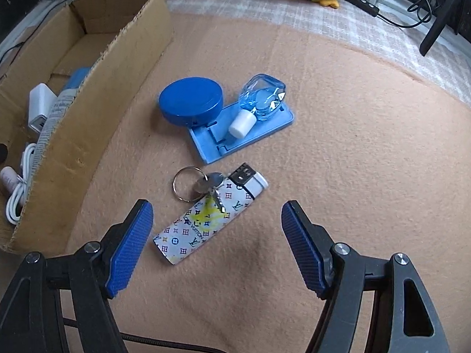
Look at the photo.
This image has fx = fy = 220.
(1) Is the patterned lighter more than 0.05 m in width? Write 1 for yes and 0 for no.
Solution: 0
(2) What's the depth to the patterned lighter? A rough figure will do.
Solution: About 0.13 m.
